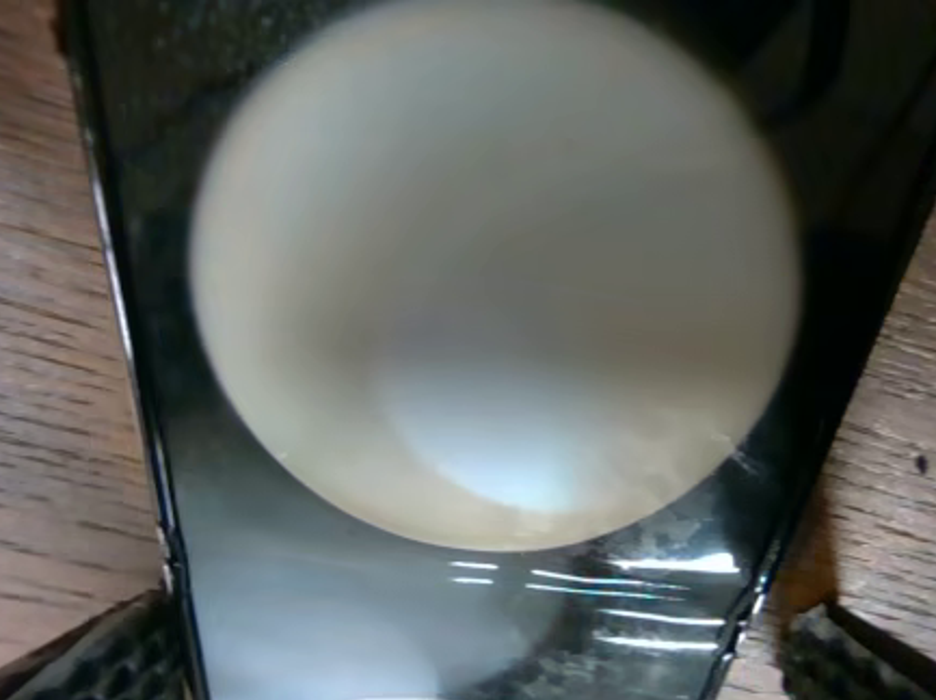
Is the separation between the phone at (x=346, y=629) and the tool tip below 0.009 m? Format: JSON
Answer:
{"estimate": false}
